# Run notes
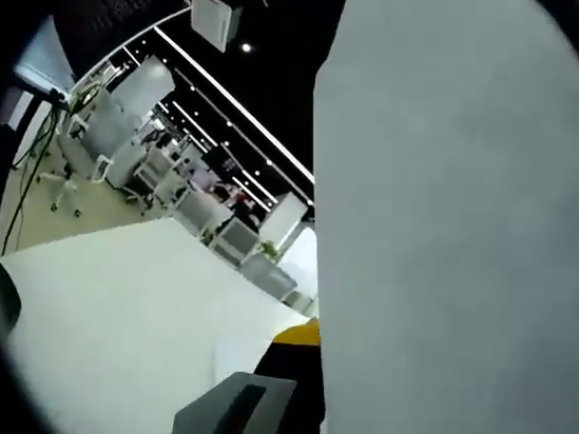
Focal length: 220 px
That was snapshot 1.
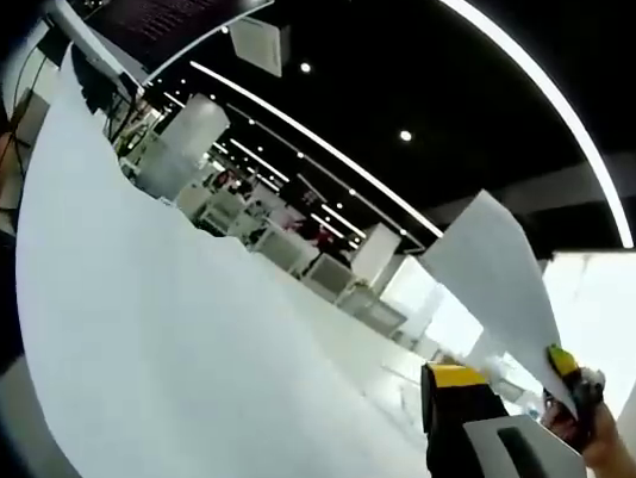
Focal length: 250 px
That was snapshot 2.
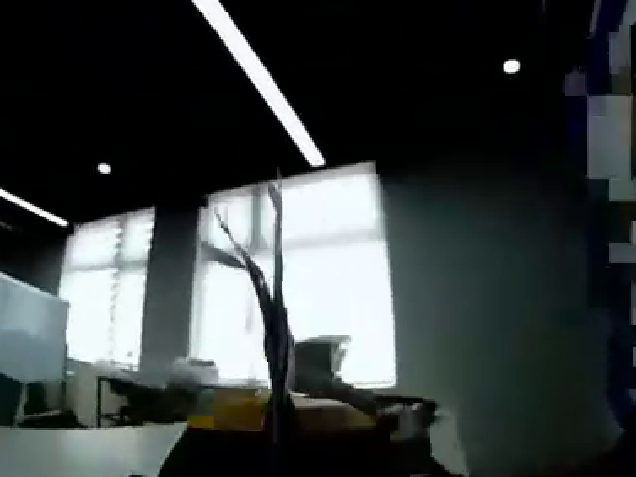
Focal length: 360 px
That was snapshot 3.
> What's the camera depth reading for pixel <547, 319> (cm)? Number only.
206.5
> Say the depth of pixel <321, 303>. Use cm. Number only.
270.0
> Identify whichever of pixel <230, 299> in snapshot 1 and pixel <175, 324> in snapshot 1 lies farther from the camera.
pixel <230, 299> in snapshot 1
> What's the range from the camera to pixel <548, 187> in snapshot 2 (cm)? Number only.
170.1
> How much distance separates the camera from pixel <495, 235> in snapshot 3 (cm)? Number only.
241.3
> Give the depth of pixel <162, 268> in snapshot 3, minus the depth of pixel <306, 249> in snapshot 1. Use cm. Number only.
102.7
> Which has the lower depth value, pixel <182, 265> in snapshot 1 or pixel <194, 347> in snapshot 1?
pixel <194, 347> in snapshot 1
